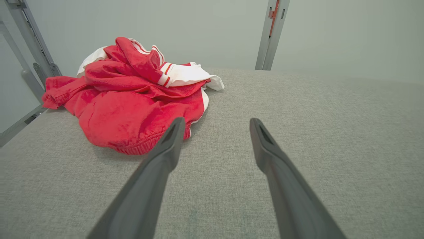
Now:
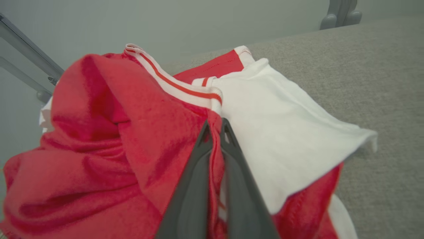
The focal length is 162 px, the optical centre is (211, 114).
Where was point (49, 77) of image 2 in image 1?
[34, 63]
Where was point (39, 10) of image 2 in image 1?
[54, 12]
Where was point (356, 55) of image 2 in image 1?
[234, 73]
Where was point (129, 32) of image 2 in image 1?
hidden
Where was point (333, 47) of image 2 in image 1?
[228, 70]
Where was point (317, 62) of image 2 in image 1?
[220, 73]
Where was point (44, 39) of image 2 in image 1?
[45, 33]
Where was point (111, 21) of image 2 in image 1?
[110, 37]
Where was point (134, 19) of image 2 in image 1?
hidden
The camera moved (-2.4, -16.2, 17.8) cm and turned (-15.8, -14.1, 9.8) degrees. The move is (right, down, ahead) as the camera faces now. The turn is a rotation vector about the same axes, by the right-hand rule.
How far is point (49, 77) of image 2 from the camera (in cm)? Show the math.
In image 1: (34, 63)
Lens distortion: too large to triangulate
Depth by eye ≈ 59.4 cm
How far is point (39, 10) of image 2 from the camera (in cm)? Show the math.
In image 1: (54, 12)
Lens distortion: too large to triangulate
Depth by eye ≈ 46.1 cm
